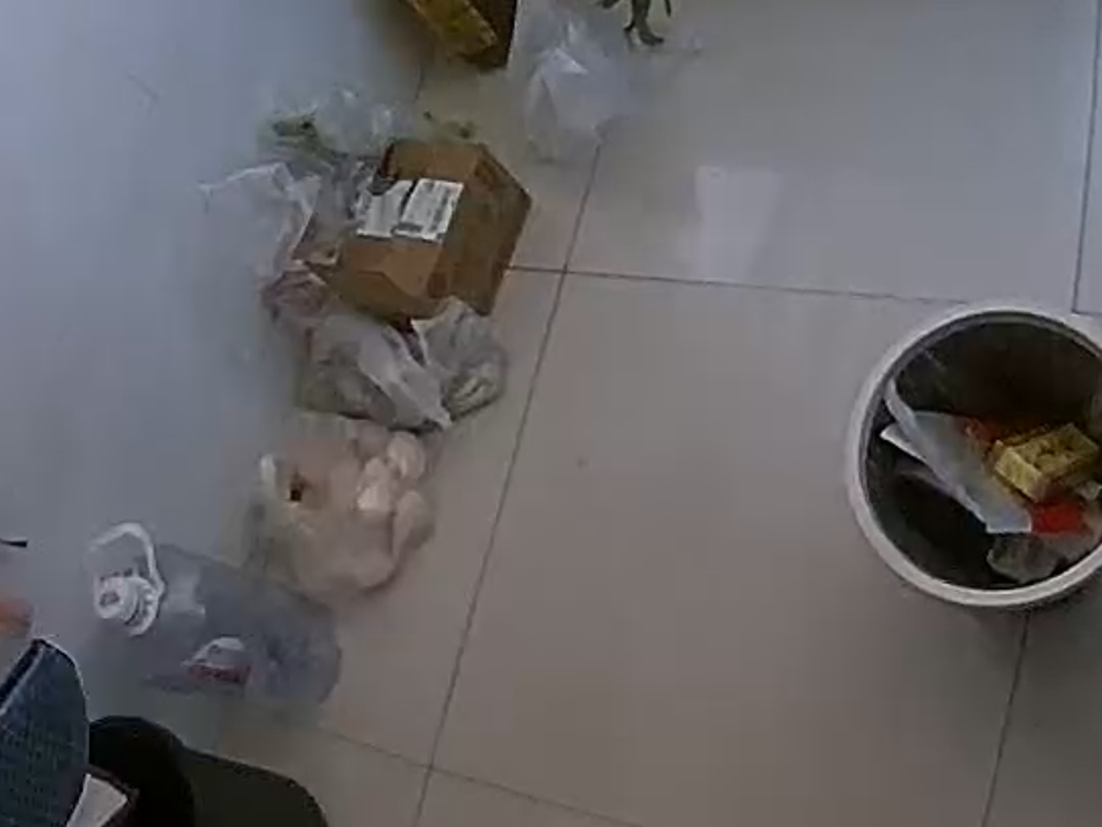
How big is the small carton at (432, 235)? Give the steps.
True span: about 22.4 cm
Endpoints: (399, 319), (470, 140)
Apparent span = sqrt((470 - 399)^2 + (319 - 140)^2) = 193 px
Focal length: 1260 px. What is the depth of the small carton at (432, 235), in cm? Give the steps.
Depth = focal length * true span / apparent span = 1260 * 22.4 / 193 = 146.2 cm
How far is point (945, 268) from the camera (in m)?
1.279
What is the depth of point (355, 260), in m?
1.430
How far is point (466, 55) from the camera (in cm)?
163.3
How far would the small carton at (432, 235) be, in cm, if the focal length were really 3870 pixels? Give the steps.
Depth = focal length * true span / apparent span = 3870 * 22.4 / 193 = 449.2 cm
